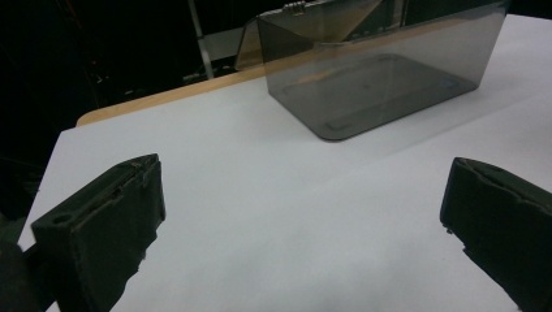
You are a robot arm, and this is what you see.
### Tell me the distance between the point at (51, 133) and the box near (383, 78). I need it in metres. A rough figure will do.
1.45 metres

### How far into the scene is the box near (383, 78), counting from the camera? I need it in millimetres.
265 millimetres

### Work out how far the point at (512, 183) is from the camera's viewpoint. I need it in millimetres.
68 millimetres

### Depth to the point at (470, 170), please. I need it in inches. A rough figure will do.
3 inches

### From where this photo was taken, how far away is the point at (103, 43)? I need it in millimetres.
1564 millimetres

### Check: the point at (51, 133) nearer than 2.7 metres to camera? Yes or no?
yes

